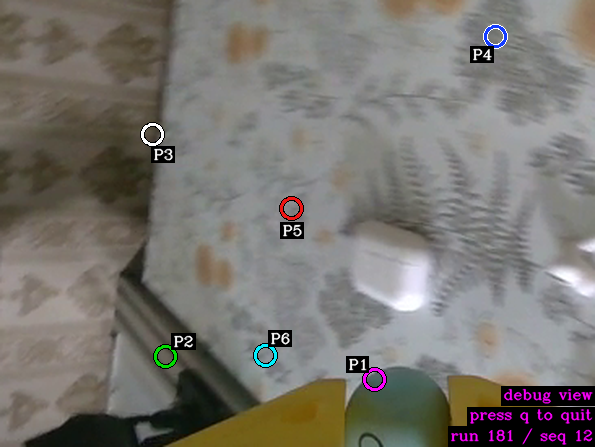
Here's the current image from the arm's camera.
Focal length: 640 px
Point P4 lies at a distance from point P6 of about 0.311 metres.
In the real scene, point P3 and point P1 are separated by 0.731 metres, point to point.
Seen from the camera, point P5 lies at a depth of 0.482 metres.
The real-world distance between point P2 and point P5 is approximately 0.288 metres.
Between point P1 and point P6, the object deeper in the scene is point P6.
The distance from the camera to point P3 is 0.785 metres.
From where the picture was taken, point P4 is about 0.313 metres away.
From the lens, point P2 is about 0.692 metres away.
